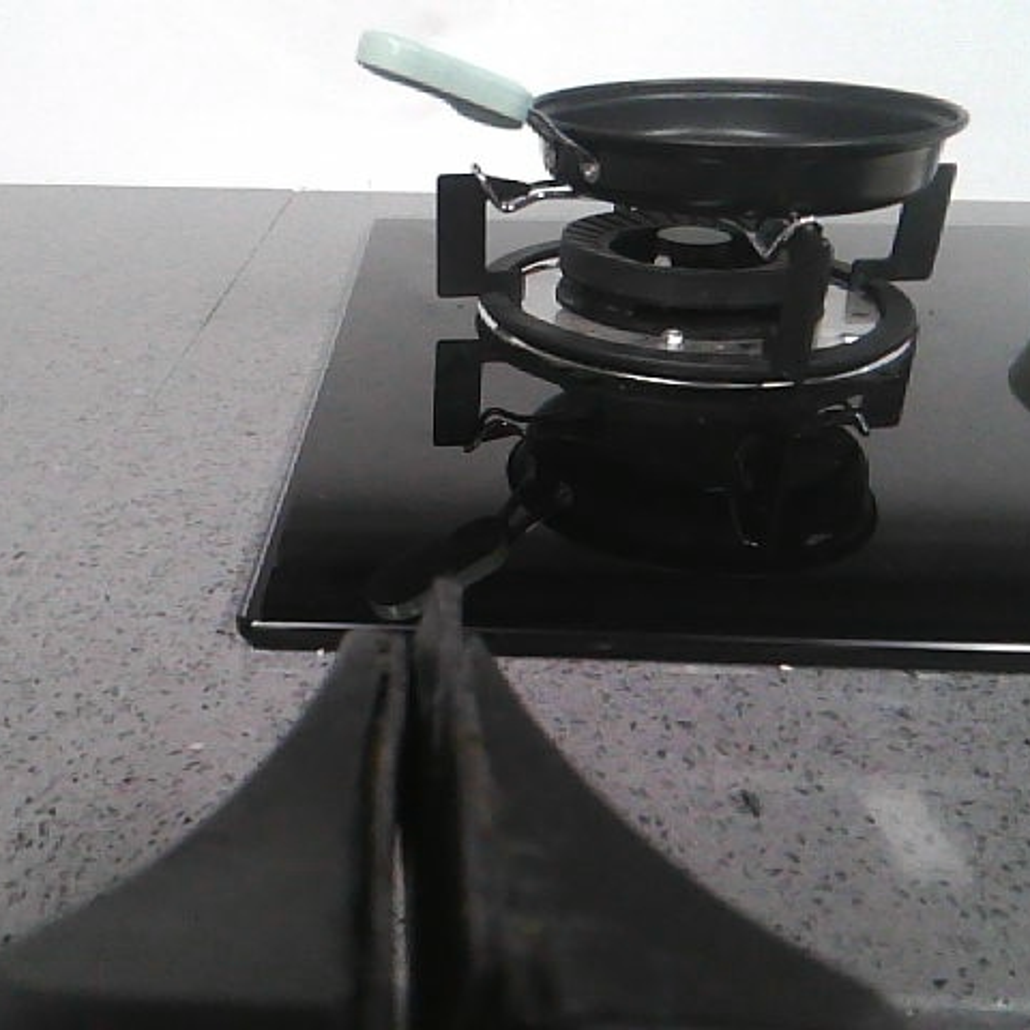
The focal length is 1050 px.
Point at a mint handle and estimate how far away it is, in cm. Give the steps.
Position in the image: (445, 74)
Edge pixels: (358, 46), (526, 113)
Span in the image = sqrt((526 - 358)**2 + (113 - 46)**2) = 181 px
Actual span ~ 6.2 cm
Depth = focal length * actual span / span in the image = 1050 * 6.2 / 181 = 36.0 cm
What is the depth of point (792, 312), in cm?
36.9
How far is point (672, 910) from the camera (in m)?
0.066
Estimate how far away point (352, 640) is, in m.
0.120
